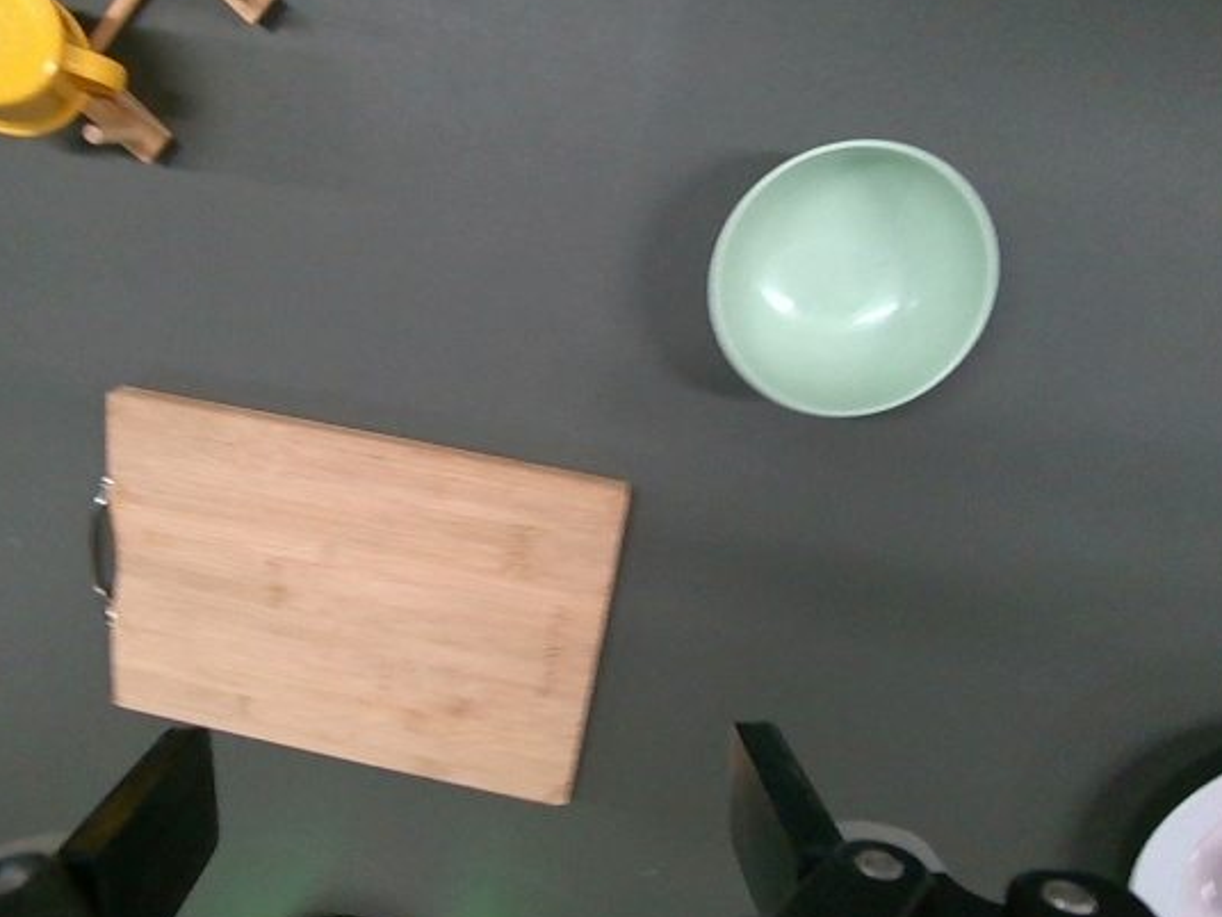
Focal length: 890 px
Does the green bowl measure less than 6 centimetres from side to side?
No
